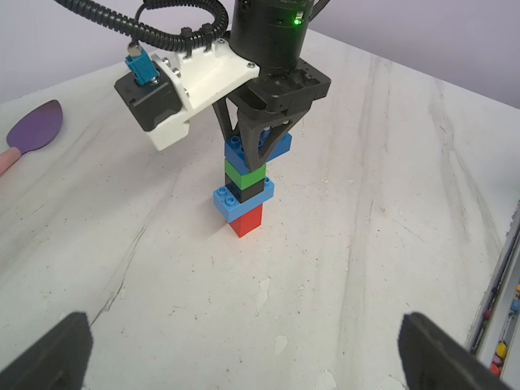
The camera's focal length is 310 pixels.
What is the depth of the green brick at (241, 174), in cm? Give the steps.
Real span ≈ 4.0 cm
Edge pixels: (225, 172), (264, 178)
Span in pixels = √((264 - 225)² + (178 - 172)²) = 39 px
Depth = focal length × real span / span in pixels = 310 × 4.0 / 39 = 31.8 cm
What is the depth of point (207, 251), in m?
0.36
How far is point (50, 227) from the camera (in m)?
0.37
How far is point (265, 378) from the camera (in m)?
0.28
